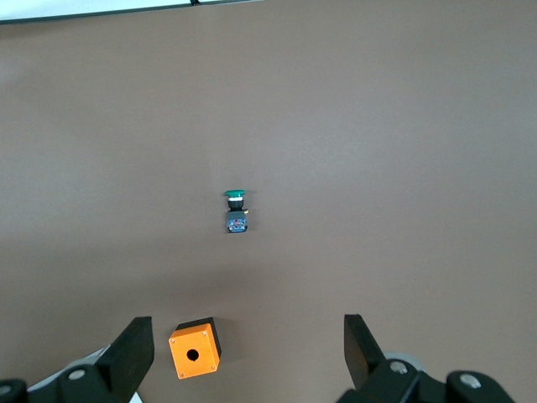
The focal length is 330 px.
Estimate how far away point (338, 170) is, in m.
0.627
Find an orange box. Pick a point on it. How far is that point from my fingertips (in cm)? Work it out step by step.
Where the fingertips would meet: at (249, 321), depth ≈ 16.4 cm
Orange box: at (195, 346), depth ≈ 58.5 cm
Ahead = object depth − fingertip depth = 58.5 − 16.4 = 42.1 cm
Right of the fingertips ≈ -12.5 cm
Down from the fingertips ≈ 20.0 cm
Total distance = √(ahead² + right² + down²) = √(42.1² + (-12.5)² + 20.0²) = 48.3 cm
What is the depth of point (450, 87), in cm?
61.7
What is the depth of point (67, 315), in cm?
64.6
